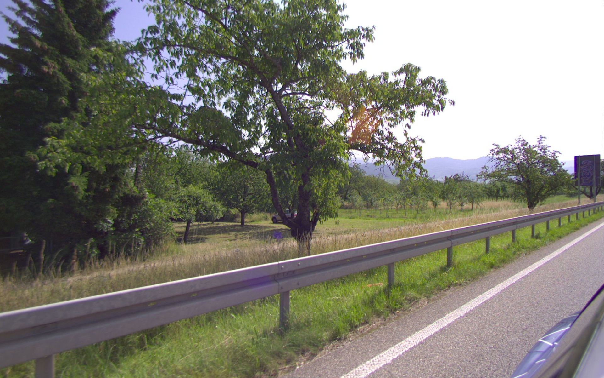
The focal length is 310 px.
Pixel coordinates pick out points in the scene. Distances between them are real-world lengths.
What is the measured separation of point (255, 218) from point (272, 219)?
10.6 feet

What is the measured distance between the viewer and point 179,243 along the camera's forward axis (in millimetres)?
20754

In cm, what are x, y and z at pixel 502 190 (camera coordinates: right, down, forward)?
(4730, 116, 7211)

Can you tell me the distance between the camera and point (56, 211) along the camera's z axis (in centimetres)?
1293

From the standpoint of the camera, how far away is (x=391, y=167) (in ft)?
34.1

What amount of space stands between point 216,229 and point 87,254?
14214 mm

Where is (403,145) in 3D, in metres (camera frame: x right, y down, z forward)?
(3.27, -1.18, 9.70)

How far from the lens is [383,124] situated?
31.6 feet

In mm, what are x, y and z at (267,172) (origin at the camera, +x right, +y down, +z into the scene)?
(-777, -311, 8023)

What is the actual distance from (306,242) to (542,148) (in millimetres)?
23062

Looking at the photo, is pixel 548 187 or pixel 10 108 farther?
pixel 548 187

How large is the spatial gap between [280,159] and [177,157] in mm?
3049

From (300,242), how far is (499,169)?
2146 cm

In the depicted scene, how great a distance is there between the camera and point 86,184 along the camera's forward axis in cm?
1414

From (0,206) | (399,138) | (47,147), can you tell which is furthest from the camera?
(0,206)

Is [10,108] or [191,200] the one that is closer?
[10,108]

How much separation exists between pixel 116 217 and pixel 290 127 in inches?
487

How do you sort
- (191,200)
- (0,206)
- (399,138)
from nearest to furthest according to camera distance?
(399,138) → (0,206) → (191,200)

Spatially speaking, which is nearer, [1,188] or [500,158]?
[1,188]

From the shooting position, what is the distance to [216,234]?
78.8 feet

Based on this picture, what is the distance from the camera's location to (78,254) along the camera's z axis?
13964mm

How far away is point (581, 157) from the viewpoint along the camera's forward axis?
2730cm

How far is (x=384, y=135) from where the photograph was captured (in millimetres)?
11511
